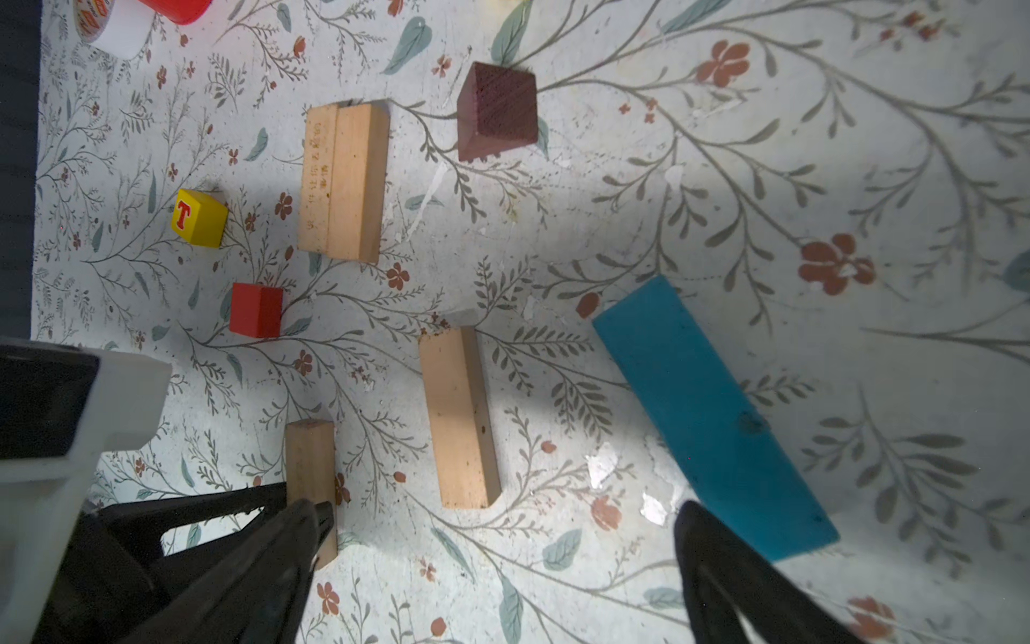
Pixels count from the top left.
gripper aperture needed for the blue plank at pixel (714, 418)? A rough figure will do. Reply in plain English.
To fit around the blue plank at pixel (714, 418), the fingers should spread 29mm.
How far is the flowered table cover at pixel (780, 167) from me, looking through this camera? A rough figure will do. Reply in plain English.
The flowered table cover at pixel (780, 167) sits 123mm from the camera.
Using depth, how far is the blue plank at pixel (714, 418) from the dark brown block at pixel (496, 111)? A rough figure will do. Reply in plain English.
Measured in 3D, the distance from the blue plank at pixel (714, 418) to the dark brown block at pixel (496, 111) is 138mm.
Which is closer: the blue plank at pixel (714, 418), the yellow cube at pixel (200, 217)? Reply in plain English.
In the comparison between the blue plank at pixel (714, 418) and the yellow cube at pixel (200, 217), the closer to the camera is the blue plank.
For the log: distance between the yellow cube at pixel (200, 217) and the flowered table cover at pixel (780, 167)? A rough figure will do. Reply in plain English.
The real-world distance between the yellow cube at pixel (200, 217) and the flowered table cover at pixel (780, 167) is approximately 326mm.
